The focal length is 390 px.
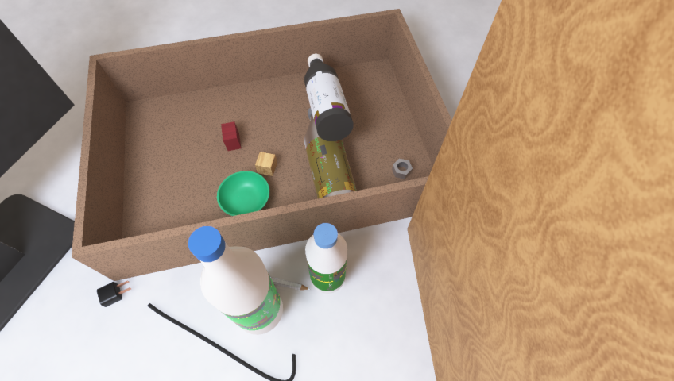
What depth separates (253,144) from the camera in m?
0.778

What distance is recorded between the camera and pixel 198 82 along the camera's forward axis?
82.6 centimetres

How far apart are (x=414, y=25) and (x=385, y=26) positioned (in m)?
0.172

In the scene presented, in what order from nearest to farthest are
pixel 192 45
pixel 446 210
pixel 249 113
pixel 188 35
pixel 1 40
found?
pixel 446 210
pixel 1 40
pixel 192 45
pixel 249 113
pixel 188 35

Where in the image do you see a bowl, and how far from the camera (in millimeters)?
(242, 193), 721 millimeters

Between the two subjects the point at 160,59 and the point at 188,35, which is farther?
the point at 188,35

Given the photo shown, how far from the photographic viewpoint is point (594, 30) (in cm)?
20.8

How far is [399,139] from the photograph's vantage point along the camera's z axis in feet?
2.578

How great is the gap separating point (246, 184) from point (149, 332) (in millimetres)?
287

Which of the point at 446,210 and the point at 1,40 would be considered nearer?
the point at 446,210

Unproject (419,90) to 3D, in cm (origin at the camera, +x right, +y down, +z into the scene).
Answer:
(15.6, -18.9, 74.7)

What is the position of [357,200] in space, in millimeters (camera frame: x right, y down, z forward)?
(31, 15, 596)

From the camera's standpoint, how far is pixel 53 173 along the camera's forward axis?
747mm

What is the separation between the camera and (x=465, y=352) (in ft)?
1.463

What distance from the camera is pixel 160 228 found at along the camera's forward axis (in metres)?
0.691

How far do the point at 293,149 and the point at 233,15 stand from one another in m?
0.432

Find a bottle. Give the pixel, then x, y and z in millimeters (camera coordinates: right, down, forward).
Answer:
(327,259), at (-13, 90, 516)

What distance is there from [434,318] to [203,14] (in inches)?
34.22

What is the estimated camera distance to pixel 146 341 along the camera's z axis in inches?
23.81

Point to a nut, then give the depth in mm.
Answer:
(403,164), 748 mm
